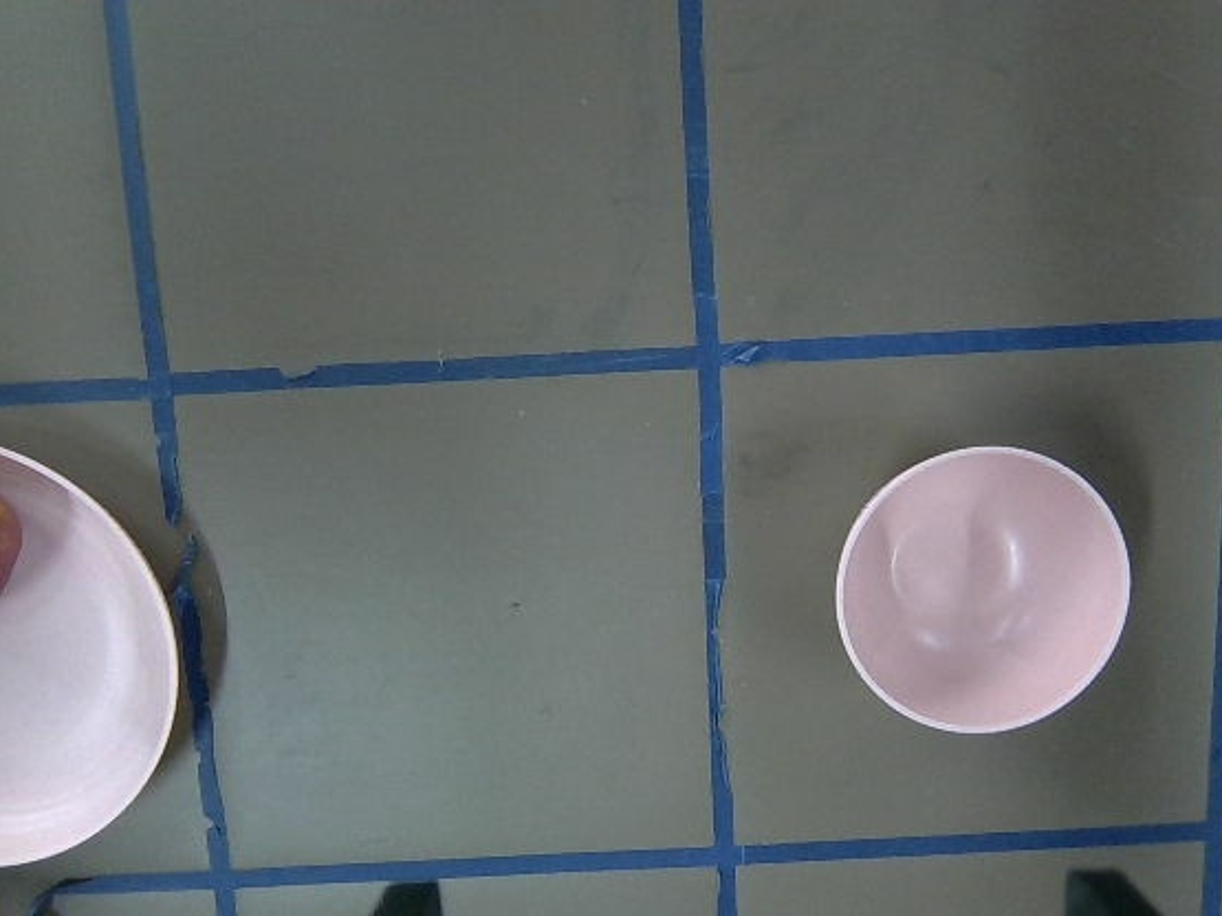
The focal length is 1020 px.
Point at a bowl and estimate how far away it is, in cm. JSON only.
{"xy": [983, 566], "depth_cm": 45.9}
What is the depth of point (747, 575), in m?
0.466
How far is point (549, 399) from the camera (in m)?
0.451
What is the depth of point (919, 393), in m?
0.452
